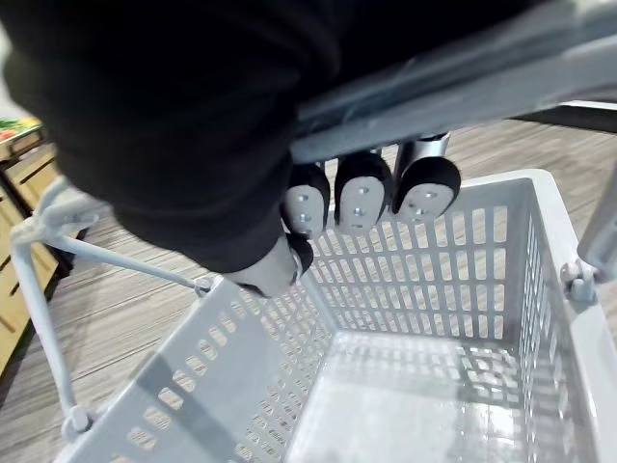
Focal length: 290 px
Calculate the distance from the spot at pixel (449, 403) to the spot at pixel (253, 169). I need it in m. 0.342 meters
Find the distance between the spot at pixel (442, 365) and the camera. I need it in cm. 32.4 centimeters
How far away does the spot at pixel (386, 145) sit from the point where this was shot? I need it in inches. 2.7 inches
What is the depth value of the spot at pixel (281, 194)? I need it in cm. 7.2 centimeters
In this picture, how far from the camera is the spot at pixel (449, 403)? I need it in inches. 11.8 inches
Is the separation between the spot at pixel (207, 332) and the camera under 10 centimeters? Nope
